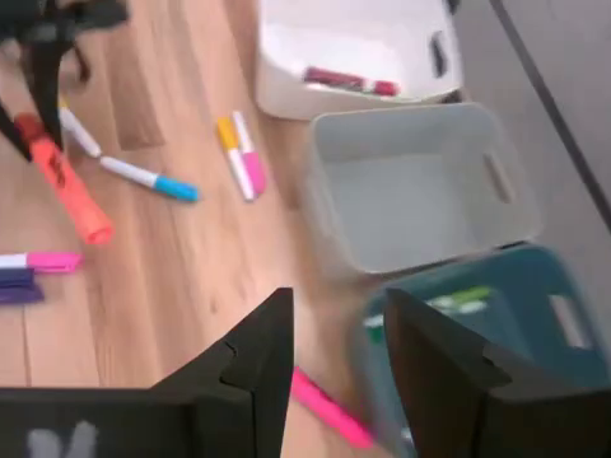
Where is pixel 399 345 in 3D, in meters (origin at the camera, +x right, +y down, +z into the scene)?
(0.021, 0.026, 0.093)

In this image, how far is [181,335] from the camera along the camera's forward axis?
325 millimetres

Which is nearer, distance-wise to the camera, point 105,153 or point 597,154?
point 105,153

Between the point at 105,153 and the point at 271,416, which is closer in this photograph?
the point at 271,416

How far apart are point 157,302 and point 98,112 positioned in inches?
7.23

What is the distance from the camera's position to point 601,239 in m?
1.577

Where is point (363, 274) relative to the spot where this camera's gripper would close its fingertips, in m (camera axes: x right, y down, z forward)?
(0.034, 0.015, 0.202)

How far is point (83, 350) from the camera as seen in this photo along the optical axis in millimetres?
303

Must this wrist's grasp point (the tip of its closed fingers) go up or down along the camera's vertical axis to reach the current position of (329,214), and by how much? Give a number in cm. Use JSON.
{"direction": "up", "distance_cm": 3.0}

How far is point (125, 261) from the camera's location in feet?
1.093

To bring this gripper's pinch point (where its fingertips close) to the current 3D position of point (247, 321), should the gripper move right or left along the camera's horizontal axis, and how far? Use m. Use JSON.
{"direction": "left", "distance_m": 0.021}

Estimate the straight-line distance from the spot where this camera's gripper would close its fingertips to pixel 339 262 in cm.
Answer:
21.6

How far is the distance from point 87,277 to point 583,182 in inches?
73.92

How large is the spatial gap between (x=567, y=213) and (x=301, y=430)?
161.9 centimetres

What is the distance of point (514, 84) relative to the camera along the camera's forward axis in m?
1.772

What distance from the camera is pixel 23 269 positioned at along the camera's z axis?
30.4cm

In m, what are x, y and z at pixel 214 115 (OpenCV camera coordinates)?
(-0.089, -0.111, 0.404)

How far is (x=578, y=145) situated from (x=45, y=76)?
198.5 cm

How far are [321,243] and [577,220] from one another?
5.241 ft

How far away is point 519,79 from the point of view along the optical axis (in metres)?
1.793

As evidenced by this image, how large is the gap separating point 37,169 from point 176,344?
0.612ft

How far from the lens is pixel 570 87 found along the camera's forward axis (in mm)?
1870

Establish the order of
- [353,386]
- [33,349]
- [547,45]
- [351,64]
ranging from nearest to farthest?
[33,349], [353,386], [351,64], [547,45]

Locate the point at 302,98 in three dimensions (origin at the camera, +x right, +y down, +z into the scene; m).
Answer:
(-0.003, -0.123, 0.390)

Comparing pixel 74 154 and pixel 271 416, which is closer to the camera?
pixel 271 416

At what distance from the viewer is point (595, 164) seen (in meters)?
1.724

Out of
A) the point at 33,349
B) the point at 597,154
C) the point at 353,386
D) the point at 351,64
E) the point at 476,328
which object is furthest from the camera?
the point at 597,154
